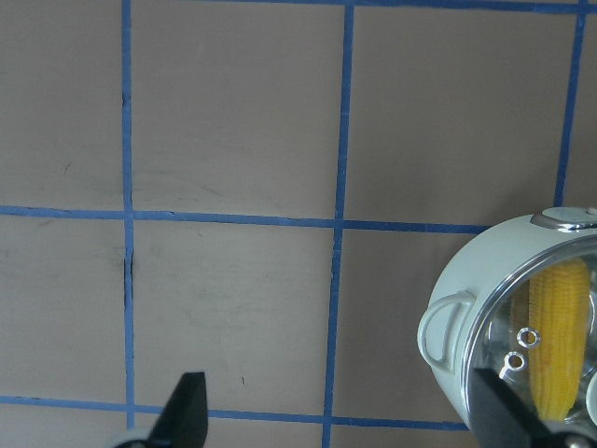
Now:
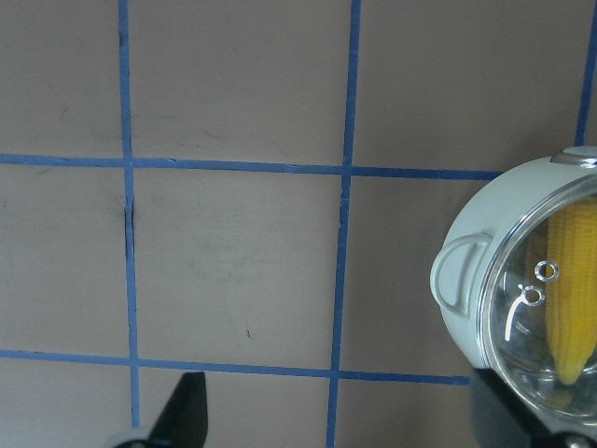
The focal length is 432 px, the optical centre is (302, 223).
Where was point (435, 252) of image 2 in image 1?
[423, 306]
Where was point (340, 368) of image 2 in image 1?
[333, 414]
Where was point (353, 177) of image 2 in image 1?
[344, 230]
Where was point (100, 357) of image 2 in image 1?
[97, 402]
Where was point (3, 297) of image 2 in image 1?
[3, 343]
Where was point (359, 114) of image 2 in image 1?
[350, 171]
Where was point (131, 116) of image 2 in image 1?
[132, 171]
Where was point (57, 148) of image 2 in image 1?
[60, 201]
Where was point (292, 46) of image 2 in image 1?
[286, 107]
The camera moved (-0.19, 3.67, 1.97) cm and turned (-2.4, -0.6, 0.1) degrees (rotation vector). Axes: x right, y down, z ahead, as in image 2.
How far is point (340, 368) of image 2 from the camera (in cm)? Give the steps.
Same point in image 1: (333, 414)
Lens distortion: small
Corrected for the turn = (333, 414) rotated by (2.4, 0.6, -0.1) degrees = (337, 393)
Shift in y = 393 - 368 = 25 px
Pixels from centre = 393 - 223 = 170 px
Depth = (focal length * move down - pixels from centre * move ahead) / shift = (432 * 3.67 - 170 * 1.97) / 25 = (1585.44 - 334.9) / 25 = 1250.54 / 25 = 50.0 cm
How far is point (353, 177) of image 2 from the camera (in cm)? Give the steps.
Same point in image 1: (344, 230)
Lens distortion: small
Corrected for the turn = (344, 230) rotated by (2.4, 0.6, -0.1) degrees = (349, 212)
Shift in y = 212 - 177 = 35 px
Pixels from centre = 212 - 223 = -11 px
Depth = (focal length * move down - pixels from centre * move ahead) / shift = (432 * 3.67 - (-11) * 1.97) / 35 = (1585.44 - (-21.67)) / 35 = 1607.11 / 35 = 45.9 cm
